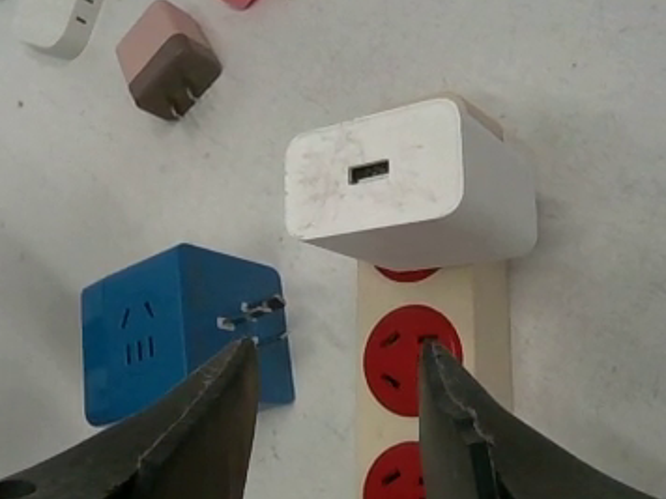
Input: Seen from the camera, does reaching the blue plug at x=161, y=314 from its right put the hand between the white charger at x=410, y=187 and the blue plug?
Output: yes
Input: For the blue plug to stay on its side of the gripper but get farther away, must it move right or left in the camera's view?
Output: left
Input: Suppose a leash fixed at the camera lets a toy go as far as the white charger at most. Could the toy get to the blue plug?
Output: no
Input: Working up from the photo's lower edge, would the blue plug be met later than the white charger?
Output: no
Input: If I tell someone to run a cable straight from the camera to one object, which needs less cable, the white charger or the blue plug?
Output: the white charger
